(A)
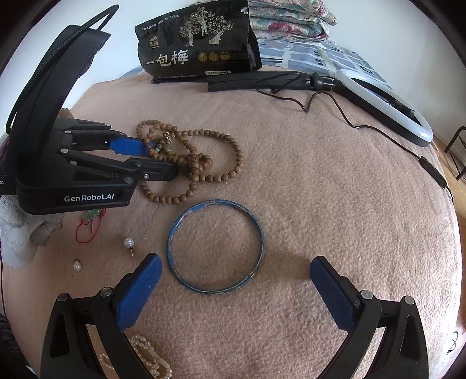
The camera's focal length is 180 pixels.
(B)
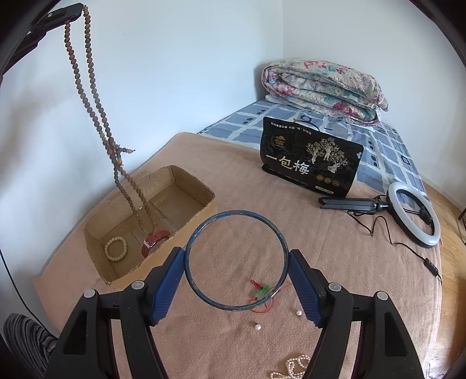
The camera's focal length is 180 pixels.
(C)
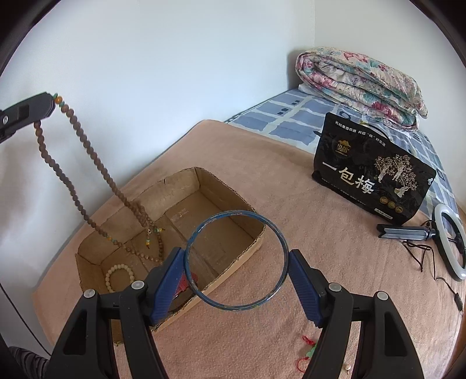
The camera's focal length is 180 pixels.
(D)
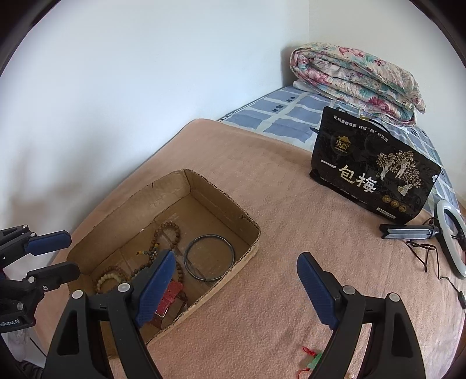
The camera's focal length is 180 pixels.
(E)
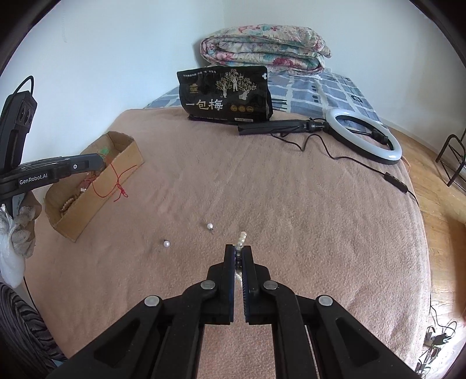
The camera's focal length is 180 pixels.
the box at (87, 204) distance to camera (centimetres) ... 26.2
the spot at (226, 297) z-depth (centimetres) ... 7.0
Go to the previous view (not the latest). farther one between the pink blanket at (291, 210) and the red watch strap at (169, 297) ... pink blanket
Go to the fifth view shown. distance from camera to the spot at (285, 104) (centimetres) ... 52.2
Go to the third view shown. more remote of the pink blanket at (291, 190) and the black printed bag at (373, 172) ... pink blanket
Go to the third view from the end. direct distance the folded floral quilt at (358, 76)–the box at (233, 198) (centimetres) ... 89.7
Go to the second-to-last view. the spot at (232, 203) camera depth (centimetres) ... 22.5
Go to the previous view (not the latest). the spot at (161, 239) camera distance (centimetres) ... 25.6
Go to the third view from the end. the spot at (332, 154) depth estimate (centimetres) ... 28.2
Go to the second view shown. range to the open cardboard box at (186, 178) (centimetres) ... 38.7
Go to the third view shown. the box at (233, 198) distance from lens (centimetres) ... 26.2
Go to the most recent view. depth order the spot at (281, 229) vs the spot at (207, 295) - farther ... spot at (281, 229)
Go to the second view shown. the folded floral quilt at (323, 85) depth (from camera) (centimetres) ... 72.8
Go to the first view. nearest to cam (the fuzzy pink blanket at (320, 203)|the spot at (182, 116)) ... fuzzy pink blanket at (320, 203)
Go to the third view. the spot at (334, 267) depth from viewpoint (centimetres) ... 23.3
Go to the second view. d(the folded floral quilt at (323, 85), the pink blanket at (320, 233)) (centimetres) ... 86.1
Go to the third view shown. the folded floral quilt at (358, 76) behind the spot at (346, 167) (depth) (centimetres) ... 26.8
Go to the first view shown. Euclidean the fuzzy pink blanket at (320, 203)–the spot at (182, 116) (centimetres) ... 19.1
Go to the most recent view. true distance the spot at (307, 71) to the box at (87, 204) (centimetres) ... 112.7
